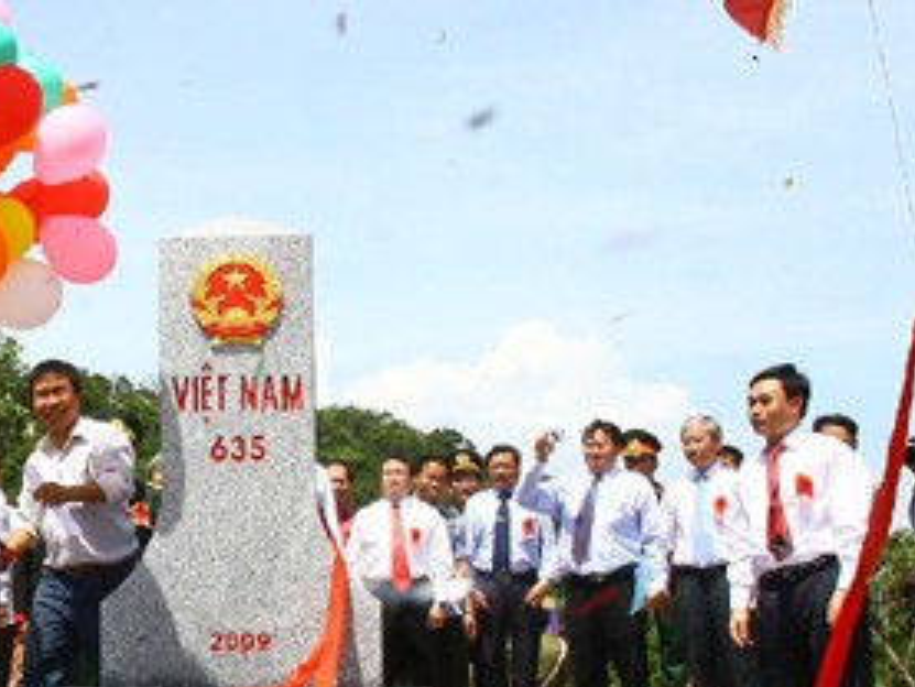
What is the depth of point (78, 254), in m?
6.77
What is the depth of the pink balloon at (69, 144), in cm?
660.5
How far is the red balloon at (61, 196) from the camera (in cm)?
680.1
